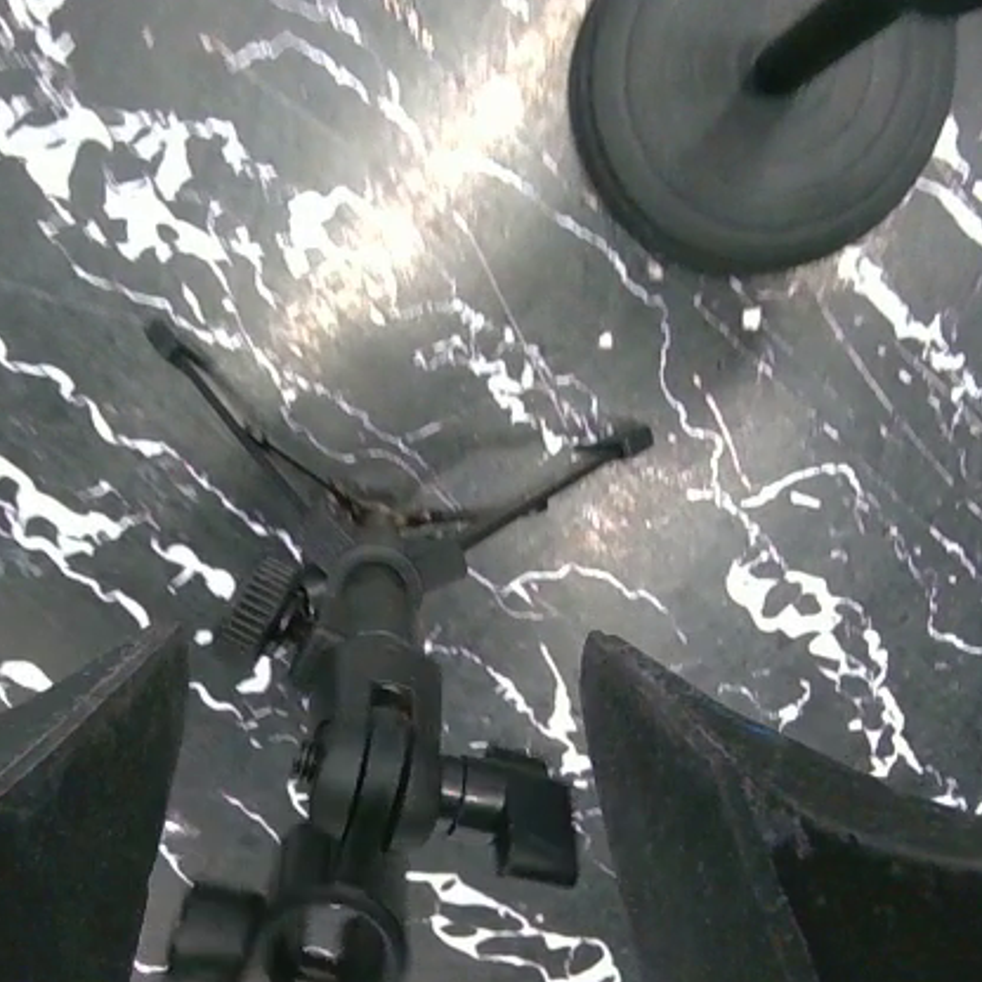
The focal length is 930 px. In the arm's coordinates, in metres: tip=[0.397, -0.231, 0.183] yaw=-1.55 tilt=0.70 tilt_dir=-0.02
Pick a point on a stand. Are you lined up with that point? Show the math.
Stand: pixel (749, 135)
Spot straight below the gripper: (373, 561)
Gap right in the image ≈ 0.114 m
Gap up in the image ≈ 0.117 m
Image right, in the arm's axes = (cos(yaw), sin(yaw)) = (cos(-1.55), sin(-1.55)) = (0.021, -1.000)
Image up, in the arm's axes = (-sin(yaw), cos(yaw)) = (1.000, 0.021)
Move = gap right × image right + gap up × image up = 0.114 × (0.021, -1.000) + 0.117 × (1.000, 0.021) = (0.119, -0.112) m
New position = tip + move = (0.397, -0.231) + (0.119, -0.112) = (0.516, -0.343) m
Length of the move = √(0.119² + (-0.112)²) = 0.163 m
Lined up (within 0.02 m)? 0.163 ≥ 0.02, so no
